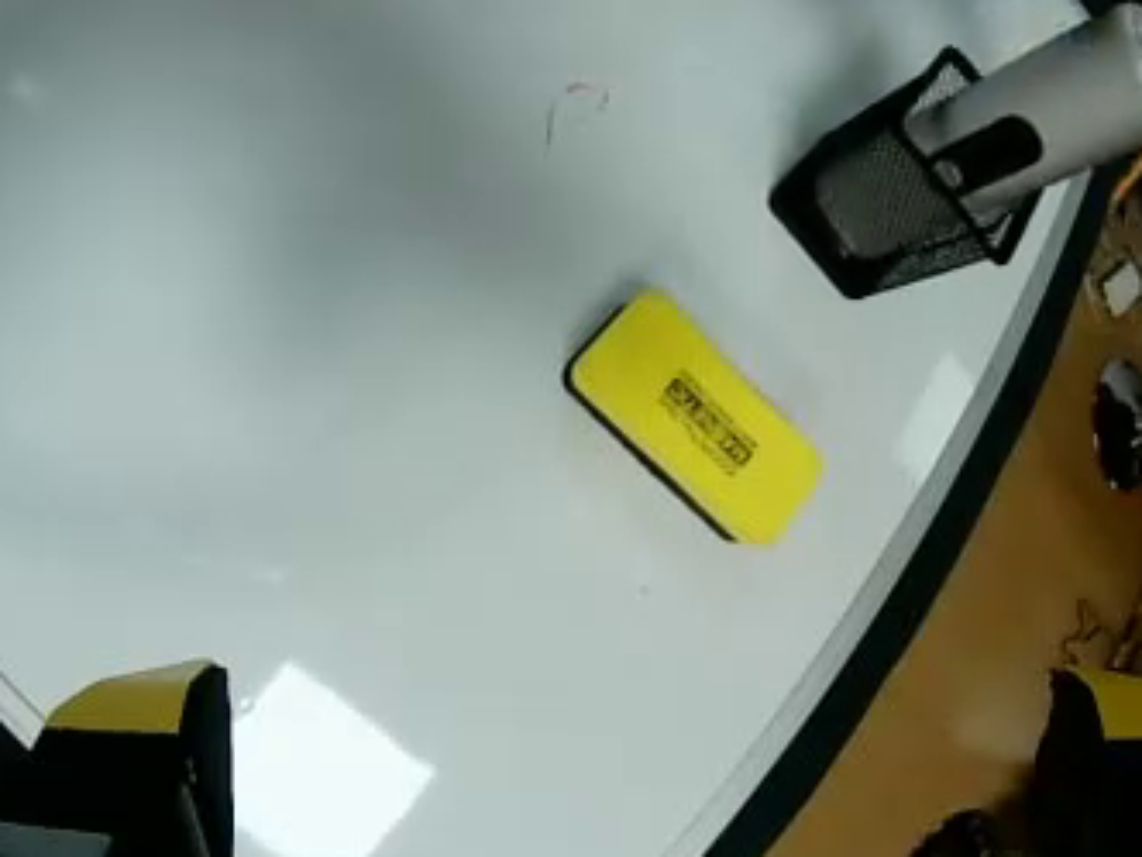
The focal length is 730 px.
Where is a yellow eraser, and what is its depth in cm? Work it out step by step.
Pixel: (658, 383)
Edges: (604, 327), (794, 517)
Size in pixels = sqrt((794 - 604)**2 + (517 - 327)**2) = 269 px
True size ~ 11.1 cm
Depth = focal length * true size / size in pixels = 730 * 11.1 / 269 = 30.1 cm
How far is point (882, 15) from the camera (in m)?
0.408
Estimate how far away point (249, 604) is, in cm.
23.0
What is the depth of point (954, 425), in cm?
37.6
